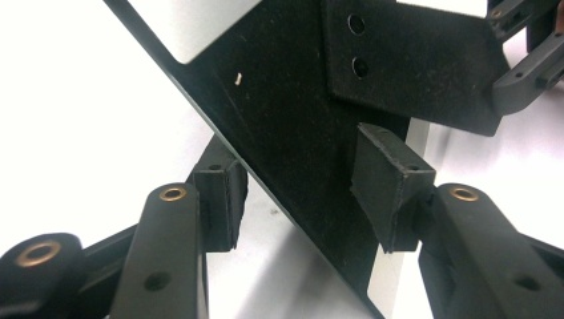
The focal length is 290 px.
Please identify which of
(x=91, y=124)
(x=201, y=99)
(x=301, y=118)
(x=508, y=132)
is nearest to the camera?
(x=201, y=99)

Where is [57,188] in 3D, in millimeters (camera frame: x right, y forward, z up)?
(-113, 145, -15)

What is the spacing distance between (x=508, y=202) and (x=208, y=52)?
188 millimetres

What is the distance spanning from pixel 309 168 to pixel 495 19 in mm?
165

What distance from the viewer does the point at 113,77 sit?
200mm

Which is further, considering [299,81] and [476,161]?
[476,161]

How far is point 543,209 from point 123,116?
0.260m

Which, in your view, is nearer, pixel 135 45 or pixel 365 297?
pixel 365 297

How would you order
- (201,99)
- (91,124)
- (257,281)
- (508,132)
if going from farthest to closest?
1. (508,132)
2. (91,124)
3. (257,281)
4. (201,99)

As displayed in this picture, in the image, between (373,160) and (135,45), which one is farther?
(135,45)

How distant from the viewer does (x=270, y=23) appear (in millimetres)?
91

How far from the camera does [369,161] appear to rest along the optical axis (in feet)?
0.301

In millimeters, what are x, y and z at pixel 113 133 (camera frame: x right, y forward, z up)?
(-99, 170, 15)

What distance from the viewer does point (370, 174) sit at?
91 mm

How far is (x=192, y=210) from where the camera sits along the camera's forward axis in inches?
2.60

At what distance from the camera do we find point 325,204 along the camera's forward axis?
99mm

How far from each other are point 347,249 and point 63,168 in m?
0.151

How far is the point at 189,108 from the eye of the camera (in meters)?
0.189

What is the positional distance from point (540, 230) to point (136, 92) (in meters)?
0.259

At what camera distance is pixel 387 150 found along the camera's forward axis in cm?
8.4

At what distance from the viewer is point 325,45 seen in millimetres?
105

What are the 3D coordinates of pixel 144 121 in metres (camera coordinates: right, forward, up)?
(-0.084, 0.178, 0.023)

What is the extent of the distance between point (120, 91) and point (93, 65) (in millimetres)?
36
